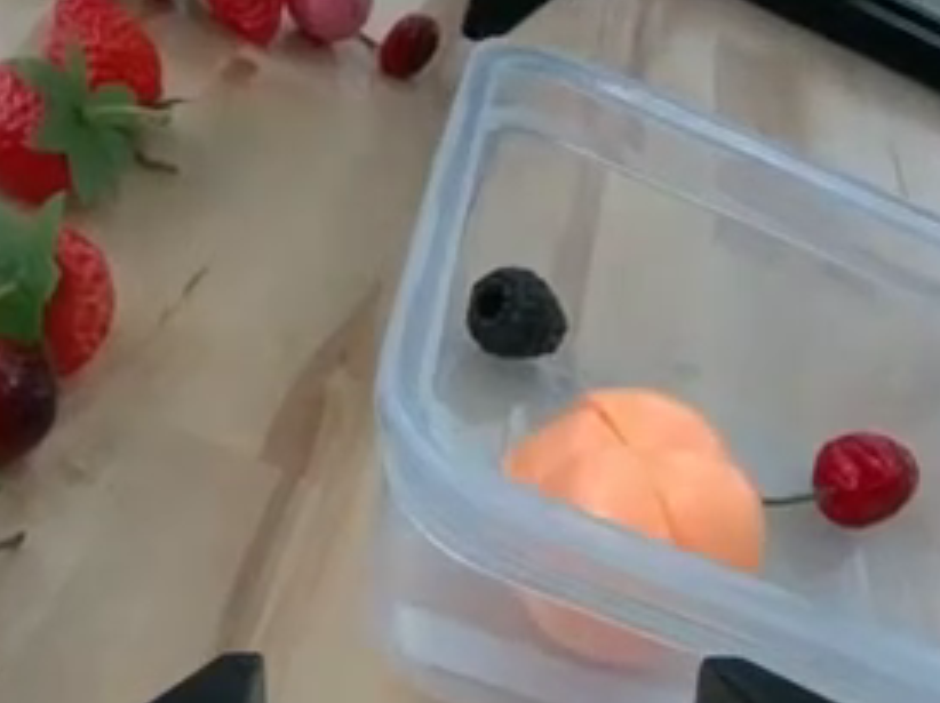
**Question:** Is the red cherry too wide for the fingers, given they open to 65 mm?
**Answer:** no

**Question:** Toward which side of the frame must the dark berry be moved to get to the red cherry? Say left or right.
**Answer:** right

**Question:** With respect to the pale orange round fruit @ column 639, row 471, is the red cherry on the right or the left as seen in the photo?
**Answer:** right

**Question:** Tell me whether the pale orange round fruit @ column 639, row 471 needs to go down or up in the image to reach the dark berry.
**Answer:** up

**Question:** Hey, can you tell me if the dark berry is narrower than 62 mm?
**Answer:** yes

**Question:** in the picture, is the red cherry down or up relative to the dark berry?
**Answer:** down

